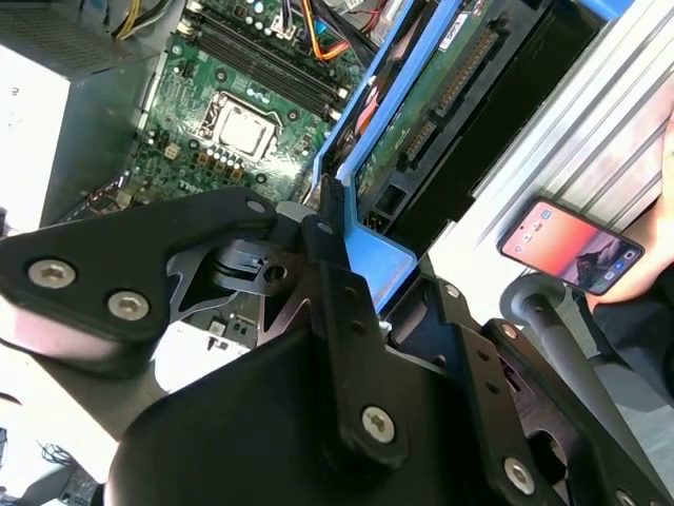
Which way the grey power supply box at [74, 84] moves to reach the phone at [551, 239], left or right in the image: right.
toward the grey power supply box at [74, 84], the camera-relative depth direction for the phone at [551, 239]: closer
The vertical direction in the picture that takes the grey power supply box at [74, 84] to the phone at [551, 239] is down.
